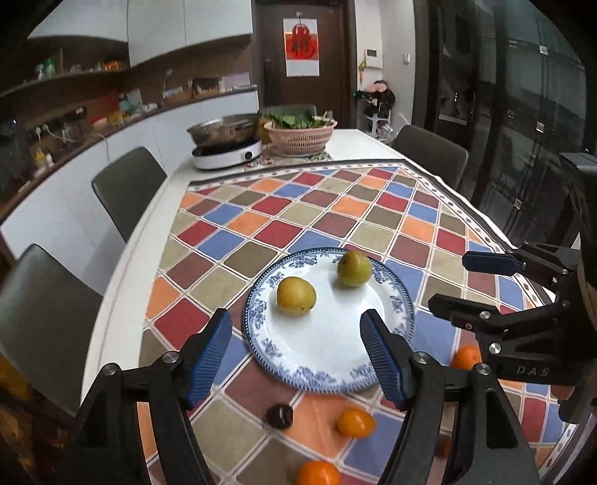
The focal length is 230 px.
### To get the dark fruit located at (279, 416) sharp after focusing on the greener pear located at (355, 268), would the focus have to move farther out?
No

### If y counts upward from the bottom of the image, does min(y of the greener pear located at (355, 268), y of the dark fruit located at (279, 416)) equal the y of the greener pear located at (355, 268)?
No

